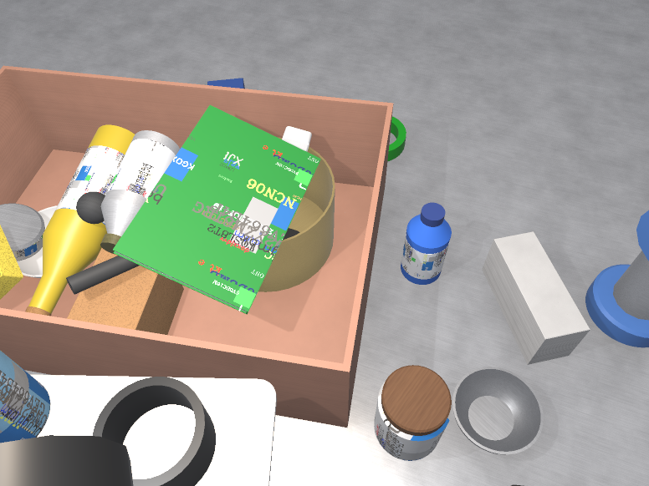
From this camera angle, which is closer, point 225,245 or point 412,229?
point 225,245

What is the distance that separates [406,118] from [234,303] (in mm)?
538

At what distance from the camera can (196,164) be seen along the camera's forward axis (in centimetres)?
65.8

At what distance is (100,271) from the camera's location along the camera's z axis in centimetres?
60.7

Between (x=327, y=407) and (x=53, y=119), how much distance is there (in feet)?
2.18

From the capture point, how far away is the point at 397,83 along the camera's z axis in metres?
1.03

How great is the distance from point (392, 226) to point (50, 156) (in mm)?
613

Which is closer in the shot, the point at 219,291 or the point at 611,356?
the point at 219,291

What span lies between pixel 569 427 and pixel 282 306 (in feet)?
1.28

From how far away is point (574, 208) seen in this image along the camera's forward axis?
82.8cm

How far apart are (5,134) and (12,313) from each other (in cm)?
40.6

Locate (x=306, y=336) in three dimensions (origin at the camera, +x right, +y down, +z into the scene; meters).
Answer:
(-0.024, 0.125, 0.703)

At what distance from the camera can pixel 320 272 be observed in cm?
76.4

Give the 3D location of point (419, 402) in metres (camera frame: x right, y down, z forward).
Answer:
(0.098, 0.165, 0.544)

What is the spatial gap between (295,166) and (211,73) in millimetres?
477

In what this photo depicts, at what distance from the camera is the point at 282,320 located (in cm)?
71.9

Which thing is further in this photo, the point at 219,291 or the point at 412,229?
the point at 412,229

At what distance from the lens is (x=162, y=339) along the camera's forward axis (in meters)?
0.52

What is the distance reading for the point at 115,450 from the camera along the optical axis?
0.26 m

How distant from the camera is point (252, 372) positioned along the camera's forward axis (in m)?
0.54

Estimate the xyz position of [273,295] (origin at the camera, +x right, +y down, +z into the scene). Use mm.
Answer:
(-73, 74, 743)
